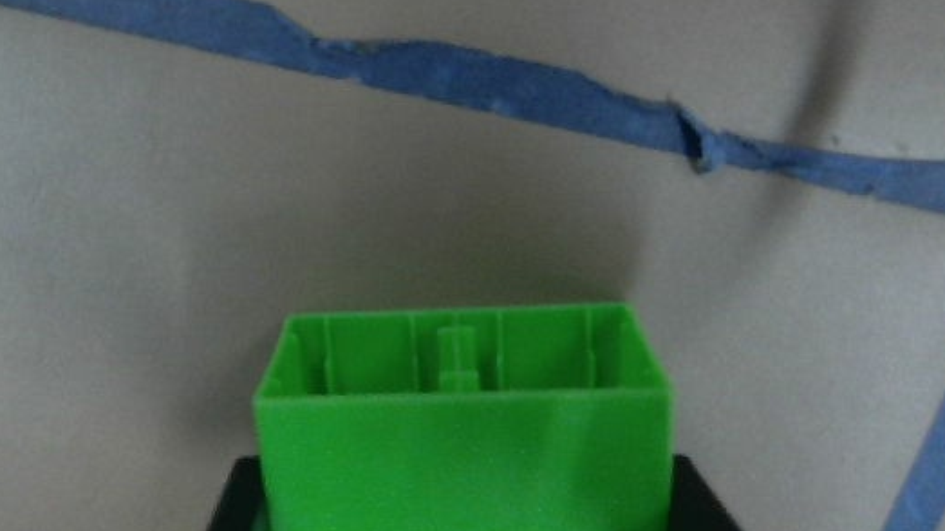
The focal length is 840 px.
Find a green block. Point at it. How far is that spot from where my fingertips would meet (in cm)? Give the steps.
Where the fingertips would meet: pixel (461, 501), depth ≈ 16.0 cm
Green block: pixel (476, 450), depth ≈ 12.5 cm
Ahead = object depth − fingertip depth = 12.5 − 16.0 = -3.5 cm
Right of the fingertips ≈ 0.0 cm
Down from the fingertips ≈ -2.1 cm
Straight-line distance = √(ahead² + right² + down²) = √((-3.5)² + 0.0² + (-2.1)²) = 4.1 cm
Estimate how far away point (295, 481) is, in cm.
12.8
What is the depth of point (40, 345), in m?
0.161
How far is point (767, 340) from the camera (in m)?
0.152
